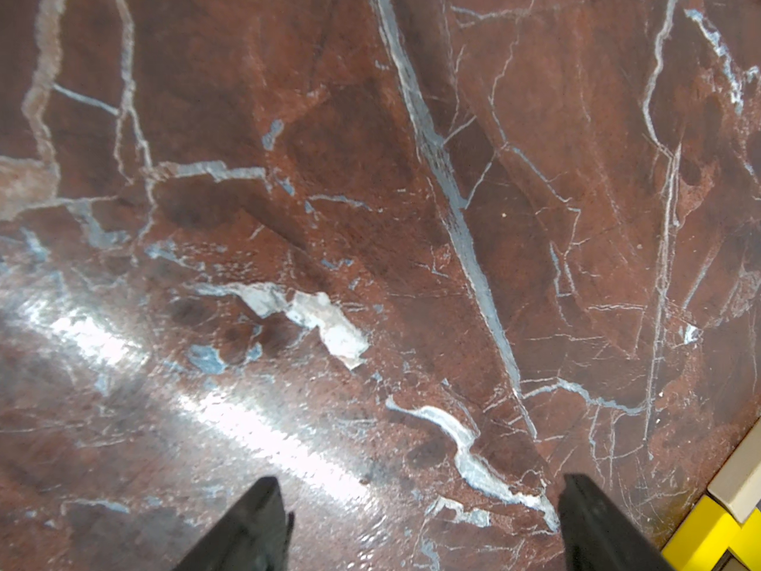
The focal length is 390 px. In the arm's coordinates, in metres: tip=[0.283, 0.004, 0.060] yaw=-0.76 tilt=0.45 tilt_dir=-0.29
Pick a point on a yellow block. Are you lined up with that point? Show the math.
Yellow block: pixel (708, 530)
Where the gripper would land: (367, 388)
Gap right in the image: about 0.203 m
Gap up in the image: about -0.132 m
Image right, in the arm's axes = (cos(yaw), sin(yaw)) = (cos(-0.76), sin(-0.76)) = (0.725, -0.689)
Image up, in the arm's axes = (-sin(yaw), cos(yaw)) = (0.689, 0.725)
Move = gap right * image right + gap up * image up = 0.203 * (0.725, -0.689) + (-0.132) * (0.689, 0.725) = (0.056, -0.236) m
New position = tip + move = (0.283, 0.004) + (0.056, -0.236) = (0.339, -0.232) m
Length of the move = sqrt(0.056^2 + (-0.236)^2) = 0.243 m
Lined up (within 0.02 m)? 0.243 >= 0.02, so no
